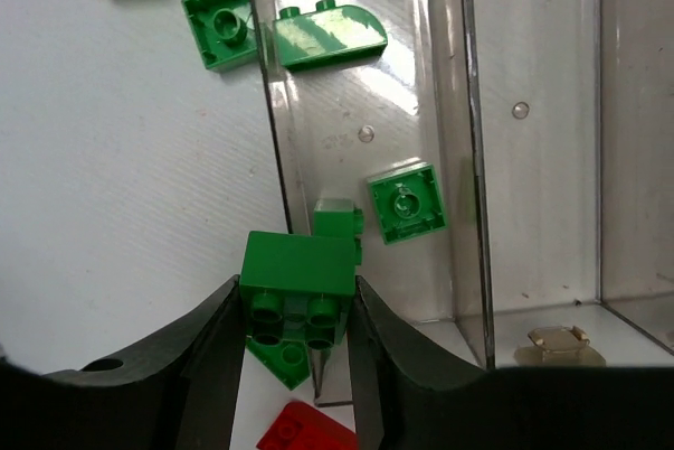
Query: Keeping the rounded green brick seen at (325,39) where it is, which way must the small crumpled scrap be moved to reach it, right or left?
Result: Left
Query: In screen terms, is the rounded green brick seen at (325,39) up or down from the small crumpled scrap?
Result: Up
Query: To reach the small crumpled scrap, does the dark green brick seen at (297,266) need to go left or right, judging by the image?
Result: Right
Query: Looking at the picture, is the dark green brick seen at (297,266) down or up from the rounded green brick seen at (325,39)? Just say which.
Result: Down
Query: The dark green brick seen at (297,266) is staying where it is; to get the small crumpled scrap there, must it go farther from the camera or closer to it?
Result: Closer
